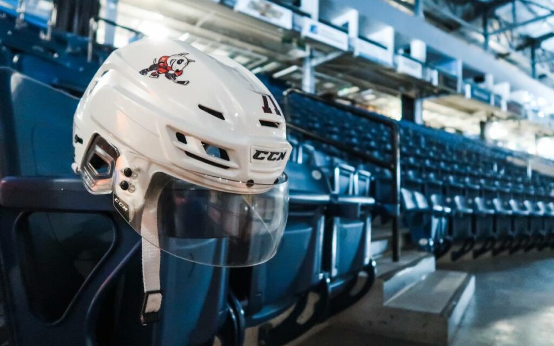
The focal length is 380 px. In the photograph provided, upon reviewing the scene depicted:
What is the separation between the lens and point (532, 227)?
15.0 ft

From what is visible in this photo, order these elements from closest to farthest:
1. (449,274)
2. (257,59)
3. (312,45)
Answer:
(449,274) → (312,45) → (257,59)

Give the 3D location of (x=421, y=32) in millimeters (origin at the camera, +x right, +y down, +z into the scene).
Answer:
(4318, -4221, 11234)

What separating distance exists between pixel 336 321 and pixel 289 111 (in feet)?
7.93

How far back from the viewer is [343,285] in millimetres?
1677

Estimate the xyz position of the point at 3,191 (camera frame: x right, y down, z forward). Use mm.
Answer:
(-479, 32, 658)

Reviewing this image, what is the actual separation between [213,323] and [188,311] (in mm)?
96

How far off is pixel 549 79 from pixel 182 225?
21.8 metres

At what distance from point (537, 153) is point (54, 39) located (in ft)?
65.7

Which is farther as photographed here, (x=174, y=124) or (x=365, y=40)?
(x=365, y=40)

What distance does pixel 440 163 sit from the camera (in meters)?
5.44

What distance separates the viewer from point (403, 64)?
1023cm

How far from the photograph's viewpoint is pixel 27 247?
29.1 inches

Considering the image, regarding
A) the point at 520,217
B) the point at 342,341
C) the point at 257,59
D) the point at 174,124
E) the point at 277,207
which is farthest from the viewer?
the point at 257,59

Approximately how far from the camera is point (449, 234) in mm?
3379

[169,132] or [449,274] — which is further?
[449,274]

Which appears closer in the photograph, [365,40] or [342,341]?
[342,341]

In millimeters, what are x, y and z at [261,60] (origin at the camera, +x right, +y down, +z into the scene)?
(-459, -3341, 11164)

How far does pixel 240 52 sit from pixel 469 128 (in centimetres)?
1328

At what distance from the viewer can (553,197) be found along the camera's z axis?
575 centimetres

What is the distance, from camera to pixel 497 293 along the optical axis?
2.34 metres

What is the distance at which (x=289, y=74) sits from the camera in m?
12.2

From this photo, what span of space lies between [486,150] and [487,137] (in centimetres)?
734
